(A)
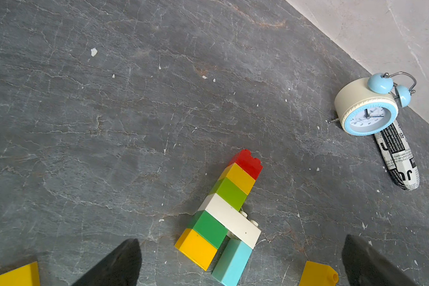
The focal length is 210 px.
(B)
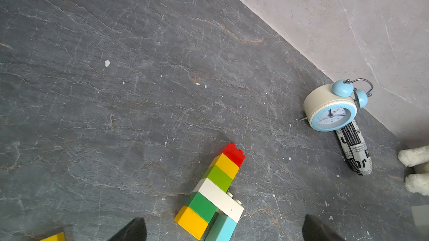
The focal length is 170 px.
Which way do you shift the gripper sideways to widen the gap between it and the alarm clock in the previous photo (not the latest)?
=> Left.
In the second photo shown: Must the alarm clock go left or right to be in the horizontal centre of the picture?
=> Left.
